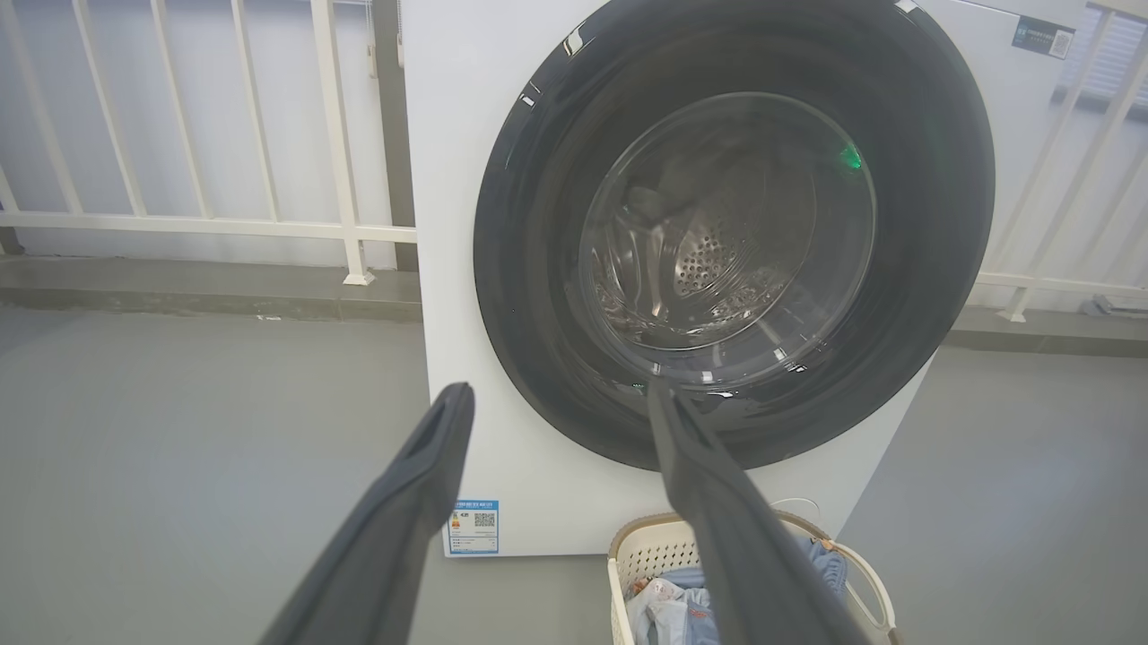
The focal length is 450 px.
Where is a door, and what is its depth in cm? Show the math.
Location: (528, 296)
Edge pixels: (473, 234), (987, 234)
Apparent span = 987 - 473 = 514 px
Actual span ~ 45.0 cm
Depth = focal length * actual span / apparent span = 450 * 45.0 / 514 = 39.4 cm
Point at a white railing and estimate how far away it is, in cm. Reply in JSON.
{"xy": [206, 223], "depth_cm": 105.7}
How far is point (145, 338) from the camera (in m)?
1.032
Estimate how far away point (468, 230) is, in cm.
38.7
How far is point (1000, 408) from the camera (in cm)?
102.5
